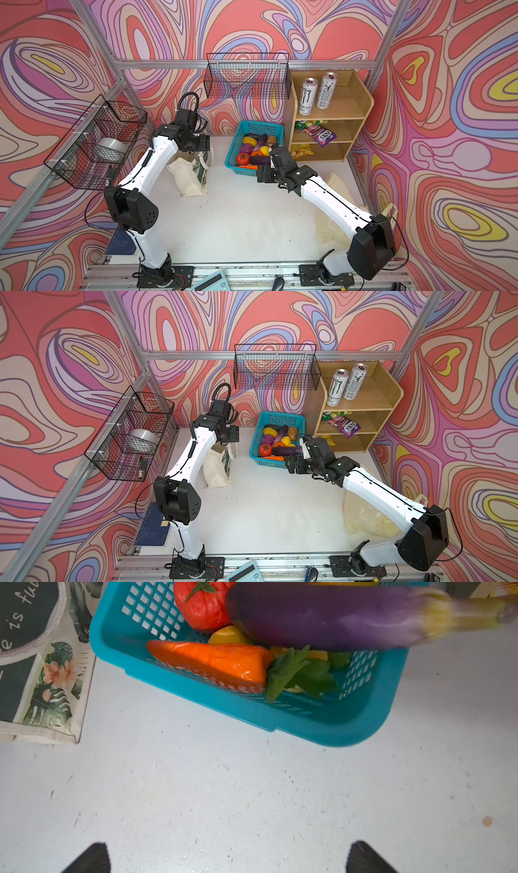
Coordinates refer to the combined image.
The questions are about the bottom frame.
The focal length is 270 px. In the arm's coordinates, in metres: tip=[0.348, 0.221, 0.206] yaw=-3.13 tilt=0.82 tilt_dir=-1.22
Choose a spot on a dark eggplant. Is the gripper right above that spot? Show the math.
Dark eggplant: at (318, 616)
Spot straight below the gripper: (289, 811)
Offset right in the image ≈ 0.041 m
Offset up in the image ≈ 0.123 m
Image right, in the arm's axes = (cos(yaw), sin(yaw)) = (cos(-3.13), sin(-3.13)) = (-1.000, -0.012)
Image up, in the arm's axes = (-sin(yaw), cos(yaw)) = (0.012, -1.000)
Move = offset right × image right + offset up × image up = 0.041 × (-1.000, -0.012) + 0.123 × (0.012, -1.000) = (-0.040, -0.123) m
Target = tip + move = (0.348, 0.221) + (-0.040, -0.123) = (0.308, 0.098) m
Length of the move = √((-0.040)² + (-0.123)²) = 0.129 m
Lined up (within 0.02 m)? 0.129 ≥ 0.02, so no
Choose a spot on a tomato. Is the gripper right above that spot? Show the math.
Tomato: at (203, 592)
Spot straight below the gripper: (289, 811)
Offset right in the image ≈ -0.066 m
Offset up in the image ≈ 0.204 m
Image right, in the arm's axes = (cos(yaw), sin(yaw)) = (cos(-3.13), sin(-3.13)) = (-1.000, -0.012)
Image up, in the arm's axes = (-sin(yaw), cos(yaw)) = (0.012, -1.000)
Move = offset right × image right + offset up × image up = -0.066 × (-1.000, -0.012) + 0.204 × (0.012, -1.000) = (0.068, -0.203) m
Target = tip + move = (0.348, 0.221) + (0.068, -0.203) = (0.416, 0.018) m
Length of the move = √(0.068² + (-0.203)²) = 0.214 m
Lined up (within 0.02 m)? 0.214 ≥ 0.02, so no
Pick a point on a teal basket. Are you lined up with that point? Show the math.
Teal basket: at (318, 729)
Spot straight below the gripper: (289, 811)
Offset right in the image ≈ 0.035 m
Offset up in the image ≈ 0.056 m
Image right, in the arm's axes = (cos(yaw), sin(yaw)) = (cos(-3.13), sin(-3.13)) = (-1.000, -0.012)
Image up, in the arm's axes = (-sin(yaw), cos(yaw)) = (0.012, -1.000)
Move = offset right × image right + offset up × image up = 0.035 × (-1.000, -0.012) + 0.056 × (0.012, -1.000) = (-0.034, -0.056) m
Target = tip + move = (0.348, 0.221) + (-0.034, -0.056) = (0.314, 0.165) m
Length of the move = √((-0.034)² + (-0.056)²) = 0.066 m
Lined up (within 0.02 m)? 0.066 ≥ 0.02, so no
